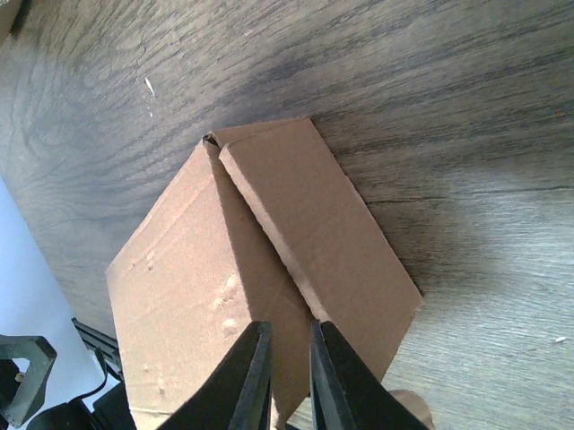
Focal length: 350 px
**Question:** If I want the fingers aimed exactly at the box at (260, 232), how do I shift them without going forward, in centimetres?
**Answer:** Approximately 1.0 centimetres left and 1.9 centimetres up.

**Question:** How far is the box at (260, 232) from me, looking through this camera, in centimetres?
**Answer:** 11.2 centimetres, roughly.

